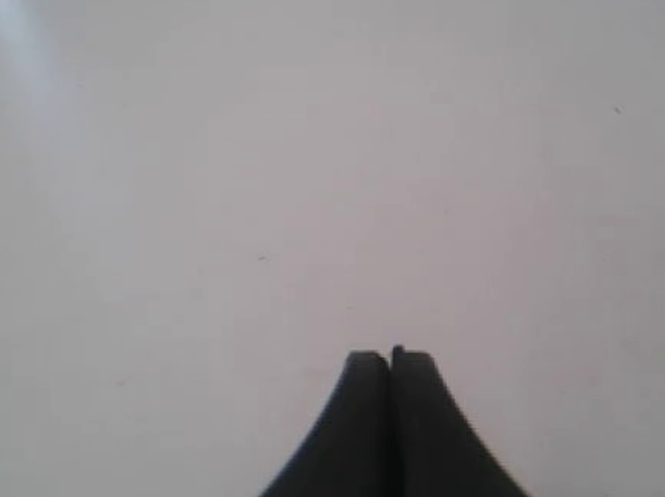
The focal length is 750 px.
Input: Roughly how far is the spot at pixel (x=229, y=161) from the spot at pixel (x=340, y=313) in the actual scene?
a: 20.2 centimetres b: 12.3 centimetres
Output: b
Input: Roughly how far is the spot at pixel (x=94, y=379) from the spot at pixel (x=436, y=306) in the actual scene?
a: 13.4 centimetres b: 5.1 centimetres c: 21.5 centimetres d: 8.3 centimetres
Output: a
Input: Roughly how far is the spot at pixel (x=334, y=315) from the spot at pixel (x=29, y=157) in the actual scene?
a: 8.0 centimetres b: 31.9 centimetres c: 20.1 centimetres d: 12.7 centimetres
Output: c
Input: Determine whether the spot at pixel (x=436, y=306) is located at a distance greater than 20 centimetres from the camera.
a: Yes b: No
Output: a
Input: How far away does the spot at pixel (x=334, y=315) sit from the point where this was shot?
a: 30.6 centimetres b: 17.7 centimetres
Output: a
